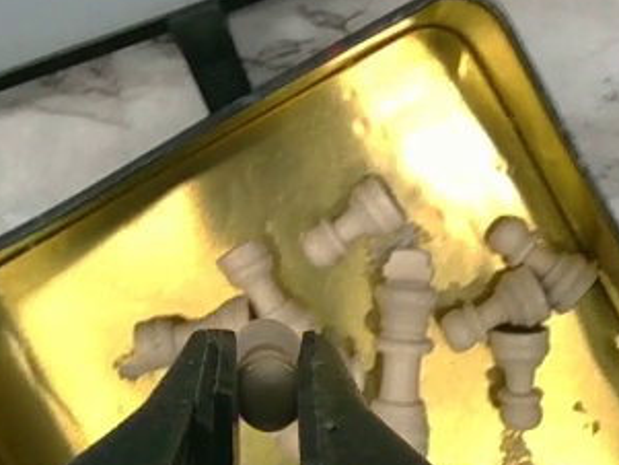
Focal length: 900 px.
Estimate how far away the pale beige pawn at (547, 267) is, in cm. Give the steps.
True size ≈ 2.9 cm
Endpoints: (488, 228), (584, 292)
Size in pixels = √((584 - 488)² + (292 - 228)²) = 115 px
Depth = focal length × true size / size in pixels = 900 × 2.9 / 115 = 22.7 cm
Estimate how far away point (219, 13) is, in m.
0.21
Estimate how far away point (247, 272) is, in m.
0.23
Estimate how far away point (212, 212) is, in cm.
24.5
